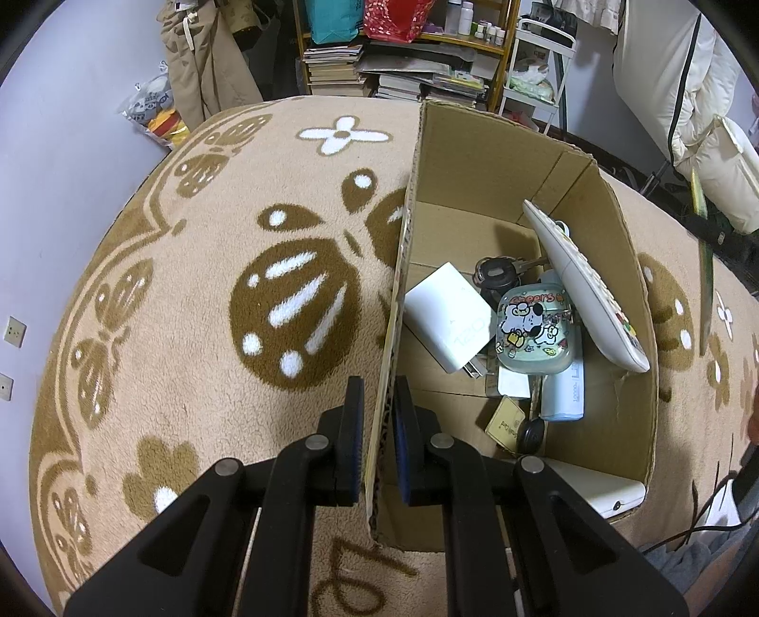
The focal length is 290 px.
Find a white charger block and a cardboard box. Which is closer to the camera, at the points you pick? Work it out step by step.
White charger block: at (446, 316), depth ~ 18.9 cm
Cardboard box: at (612, 247), depth ~ 14.5 cm
Comparison: 14.5 < 18.9
Closer: cardboard box
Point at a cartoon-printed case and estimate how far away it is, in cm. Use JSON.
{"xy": [534, 332], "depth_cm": 15.5}
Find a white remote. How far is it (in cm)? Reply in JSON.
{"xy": [577, 280], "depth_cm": 13.1}
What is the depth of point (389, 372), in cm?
10.4
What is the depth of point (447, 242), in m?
0.242
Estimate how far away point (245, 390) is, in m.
0.193
